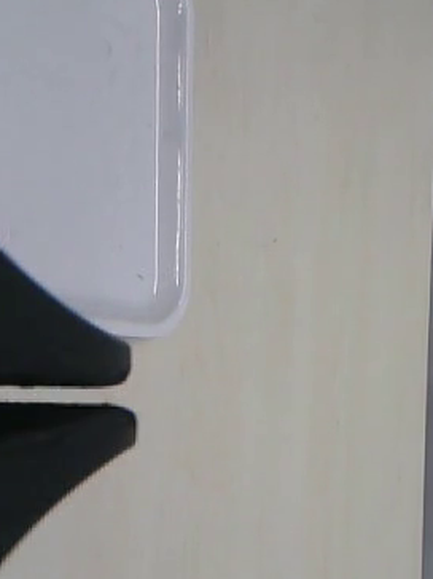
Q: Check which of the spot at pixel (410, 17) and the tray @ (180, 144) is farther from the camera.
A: spot at pixel (410, 17)
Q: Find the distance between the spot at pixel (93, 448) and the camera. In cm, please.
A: 9.9
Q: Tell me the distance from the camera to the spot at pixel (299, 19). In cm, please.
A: 54.2
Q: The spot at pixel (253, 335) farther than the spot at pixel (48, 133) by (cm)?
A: 11.3
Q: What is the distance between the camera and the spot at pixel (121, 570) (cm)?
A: 38.4
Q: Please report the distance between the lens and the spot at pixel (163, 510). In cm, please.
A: 41.0
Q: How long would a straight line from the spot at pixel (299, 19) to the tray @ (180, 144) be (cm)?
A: 17.3
